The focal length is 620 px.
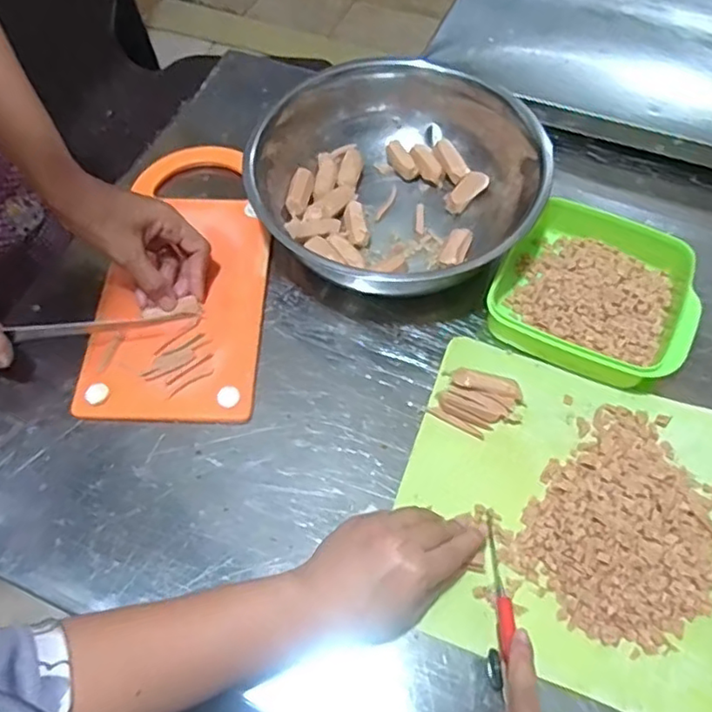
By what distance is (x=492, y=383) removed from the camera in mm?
499

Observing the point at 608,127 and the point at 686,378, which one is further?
the point at 608,127

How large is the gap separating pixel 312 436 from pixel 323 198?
0.24 m

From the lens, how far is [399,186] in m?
0.62

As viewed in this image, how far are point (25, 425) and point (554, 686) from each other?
43.6 cm

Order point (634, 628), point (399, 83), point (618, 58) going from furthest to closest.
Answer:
1. point (618, 58)
2. point (399, 83)
3. point (634, 628)

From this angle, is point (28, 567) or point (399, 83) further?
point (399, 83)

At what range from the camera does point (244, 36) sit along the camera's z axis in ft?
6.38

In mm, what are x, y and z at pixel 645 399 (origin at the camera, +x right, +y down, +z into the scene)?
(237, 36, 510)

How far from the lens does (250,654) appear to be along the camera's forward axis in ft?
1.18

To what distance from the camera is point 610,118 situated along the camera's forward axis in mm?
611

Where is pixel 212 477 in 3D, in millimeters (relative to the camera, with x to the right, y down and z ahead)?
(-110, 94, 480)

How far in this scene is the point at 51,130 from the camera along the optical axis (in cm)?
47.0

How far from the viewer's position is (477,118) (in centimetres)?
60.6

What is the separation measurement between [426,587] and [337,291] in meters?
0.29

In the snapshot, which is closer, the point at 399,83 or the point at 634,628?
the point at 634,628

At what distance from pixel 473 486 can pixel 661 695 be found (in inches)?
6.98

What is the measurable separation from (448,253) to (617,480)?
239 mm

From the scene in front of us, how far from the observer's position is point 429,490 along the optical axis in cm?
47.6

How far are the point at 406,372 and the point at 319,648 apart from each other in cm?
23.6

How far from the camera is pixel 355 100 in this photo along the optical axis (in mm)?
590

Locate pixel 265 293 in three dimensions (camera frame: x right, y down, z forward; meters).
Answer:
(-0.081, -0.056, 0.560)

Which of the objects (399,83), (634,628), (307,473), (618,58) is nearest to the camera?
(634,628)
